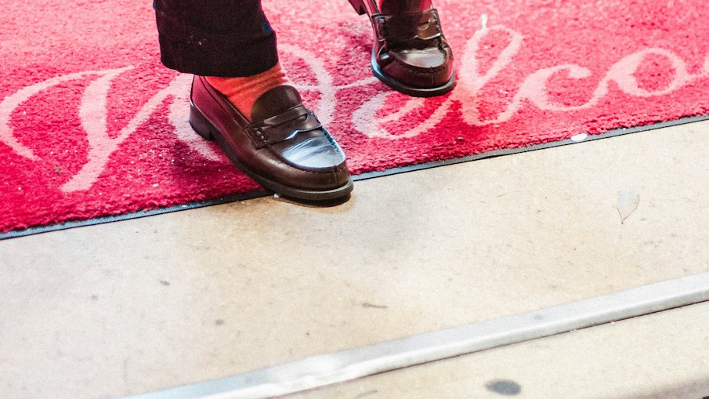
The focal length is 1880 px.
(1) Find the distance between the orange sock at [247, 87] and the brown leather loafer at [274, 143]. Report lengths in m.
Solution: 0.08
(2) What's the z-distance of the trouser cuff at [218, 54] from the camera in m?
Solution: 2.37
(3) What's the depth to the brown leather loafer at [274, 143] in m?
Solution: 2.40
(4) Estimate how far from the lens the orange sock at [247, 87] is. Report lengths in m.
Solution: 2.41
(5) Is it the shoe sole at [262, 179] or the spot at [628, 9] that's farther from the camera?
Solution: spot at [628, 9]
